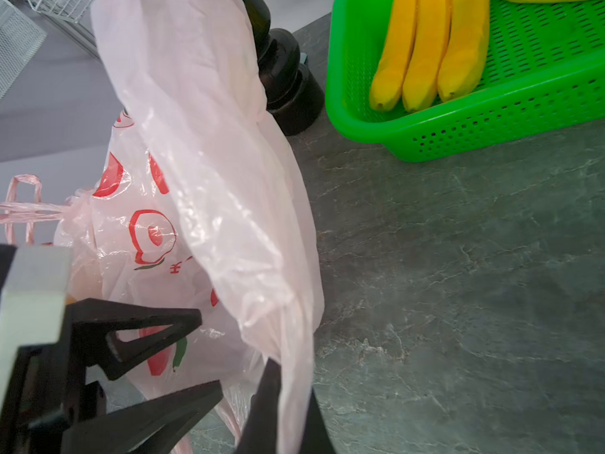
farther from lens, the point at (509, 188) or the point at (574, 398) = point at (509, 188)
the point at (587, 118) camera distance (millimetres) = 228
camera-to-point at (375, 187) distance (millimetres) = 321
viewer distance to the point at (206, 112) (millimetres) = 73
